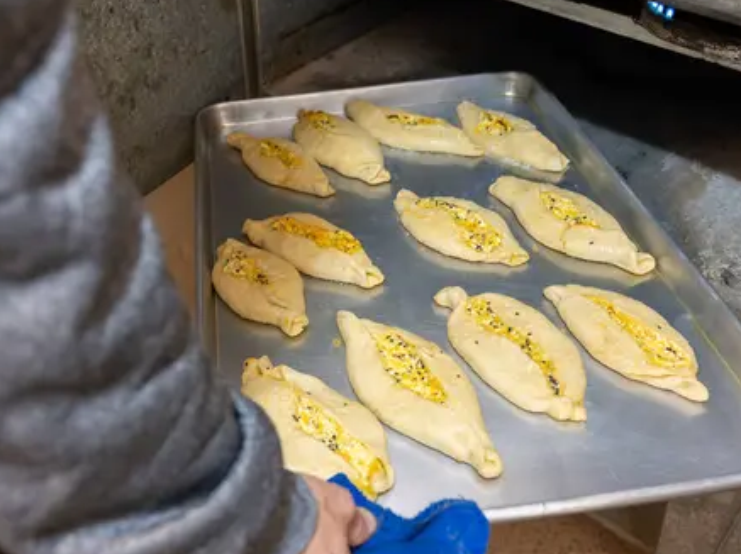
Wider than 3cm? I mean the pastry on oven tray at 417,392. True or false?
Answer:
true
What is the maximum extent of the pastry on oven tray at 417,392 in centimetres?
Answer:
approximately 16.2cm
What's the z-distance of the yellow cheese filling at 338,441 from the camera in centimetres?
Answer:
approximately 88.9cm
How long is the yellow cheese filling at 338,441, as best you can tell in centimetres?
Answer:
approximately 8.0cm
